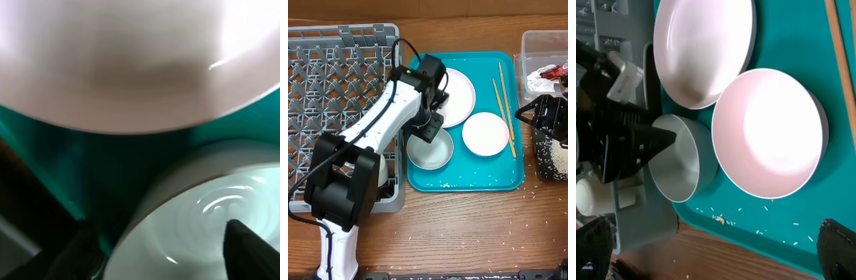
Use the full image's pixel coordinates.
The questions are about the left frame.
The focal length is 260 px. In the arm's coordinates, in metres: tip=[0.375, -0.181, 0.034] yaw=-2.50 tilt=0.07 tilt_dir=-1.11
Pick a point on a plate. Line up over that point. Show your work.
Plate: at (146, 60)
Spot straight below the gripper: (159, 192)
Offset right in the picture ≈ -0.006 m
Offset up in the picture ≈ 0.058 m
Picture right, in the arm's axes = (cos(yaw), sin(yaw)) = (cos(-2.50), sin(-2.50)) = (-0.801, -0.598)
Picture up, in the arm's axes = (-sin(yaw), cos(yaw)) = (0.598, -0.801)
Move = offset right × picture right + offset up × picture up = -0.006 × (-0.801, -0.598) + 0.058 × (0.598, -0.801) = (0.039, -0.043) m
Goal = tip + move = (0.375, -0.181) + (0.039, -0.043) = (0.414, -0.224) m
Length of the move = √(0.039² + (-0.043)²) = 0.058 m
Already lined up (within 0.02 m)? 0.058 ≥ 0.02, so no
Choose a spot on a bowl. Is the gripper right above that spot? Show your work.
Bowl: at (263, 204)
Spot straight below the gripper: (159, 192)
Offset right in the picture ≈ 0.055 m
Offset up in the picture ≈ -0.013 m
Picture right, in the arm's axes = (cos(yaw), sin(yaw)) = (cos(-2.50), sin(-2.50)) = (-0.801, -0.598)
Picture up, in the arm's axes = (-sin(yaw), cos(yaw)) = (0.598, -0.801)
Move = offset right × picture right + offset up × picture up = 0.055 × (-0.801, -0.598) + (-0.013) × (0.598, -0.801) = (-0.052, -0.022) m
Goal = tip + move = (0.375, -0.181) + (-0.052, -0.022) = (0.323, -0.203) m
Length of the move = √((-0.052)² + (-0.022)²) = 0.056 m
Lined up (within 0.02 m)? 0.056 ≥ 0.02, so no
